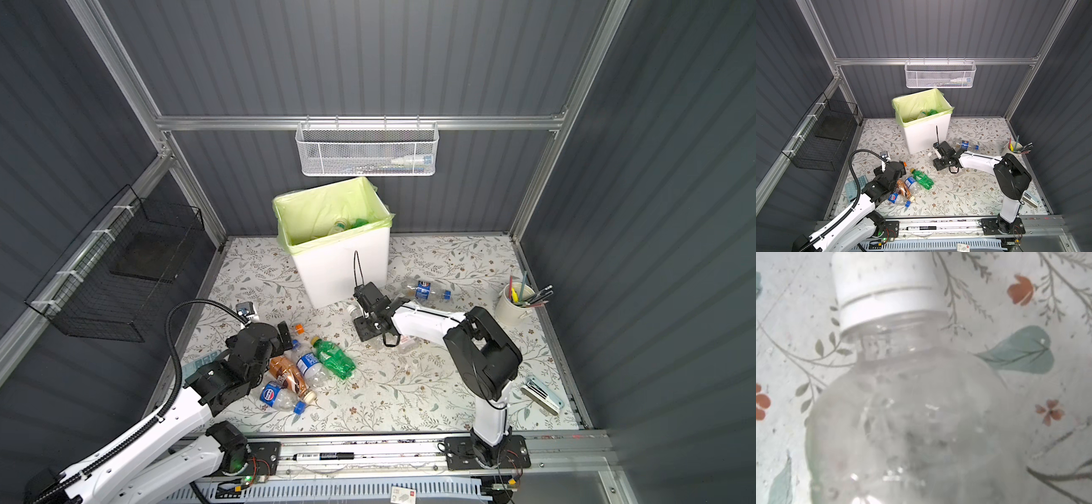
distance from camera to the white cap @ [888, 277]? Measure in cm.
Answer: 8.1
Where along the depth axis is pixel [1088, 335], counting from the camera? Measure in cm.
Answer: 12.2
Find the real distance, not the image one, between pixel [1088, 335] and the white cap @ [888, 277]. Measure in cm.
Answer: 8.9
